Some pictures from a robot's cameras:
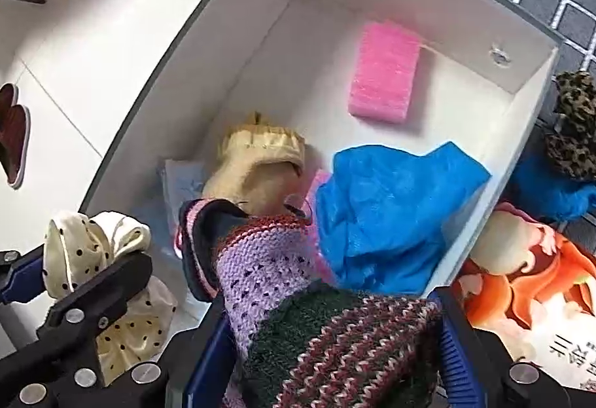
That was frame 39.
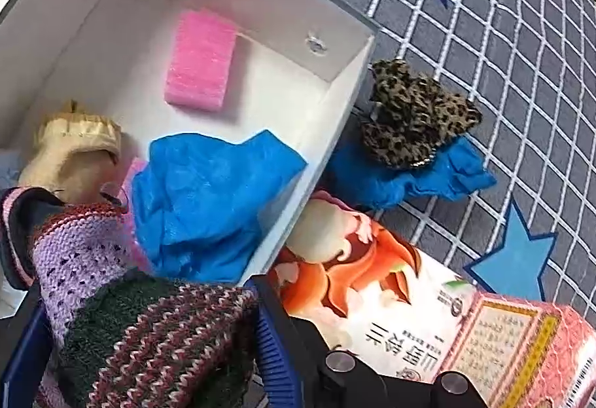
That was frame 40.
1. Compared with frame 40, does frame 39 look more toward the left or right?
left
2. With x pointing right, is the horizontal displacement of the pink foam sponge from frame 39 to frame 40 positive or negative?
negative
